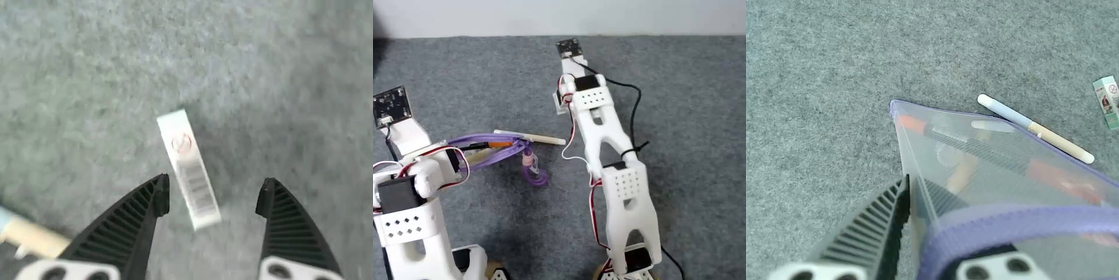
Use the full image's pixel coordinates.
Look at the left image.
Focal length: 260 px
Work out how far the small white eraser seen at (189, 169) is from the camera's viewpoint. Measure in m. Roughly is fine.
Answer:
That's 0.13 m.
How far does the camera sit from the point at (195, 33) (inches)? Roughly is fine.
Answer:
Estimated at 6 in.
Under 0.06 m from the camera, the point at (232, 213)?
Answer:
no
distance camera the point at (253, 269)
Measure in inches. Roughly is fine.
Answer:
About 6 in.
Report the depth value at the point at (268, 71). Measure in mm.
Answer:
I'd say 148 mm.
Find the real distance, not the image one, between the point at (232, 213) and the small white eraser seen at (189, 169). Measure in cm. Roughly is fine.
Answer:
Best guess: 4 cm.
